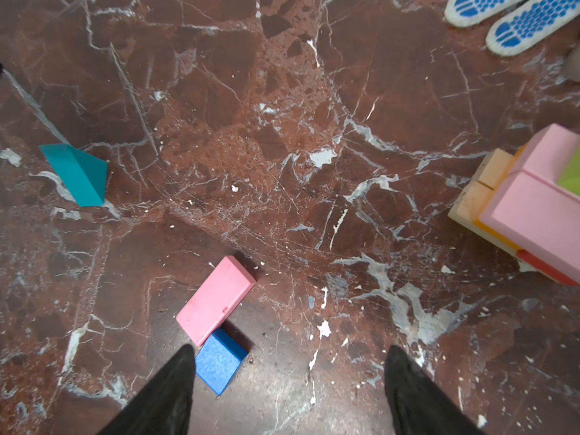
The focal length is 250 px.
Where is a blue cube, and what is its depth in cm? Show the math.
Location: (220, 361)
Edge pixels: (201, 348), (235, 373)
Size in pixels = sqrt((235 - 201)^2 + (373 - 348)^2) = 42 px
Real size ≈ 3.0 cm
Distance from the camera = focal length * real size / size in pixels = 250 * 3.0 / 42 = 17.9 cm
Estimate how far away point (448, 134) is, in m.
0.192
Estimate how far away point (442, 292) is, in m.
0.177
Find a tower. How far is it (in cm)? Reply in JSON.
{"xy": [560, 214], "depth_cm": 13.1}
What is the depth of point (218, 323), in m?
0.190
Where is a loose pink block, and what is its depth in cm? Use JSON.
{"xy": [216, 300], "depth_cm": 19.3}
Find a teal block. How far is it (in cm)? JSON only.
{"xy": [76, 174], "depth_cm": 22.7}
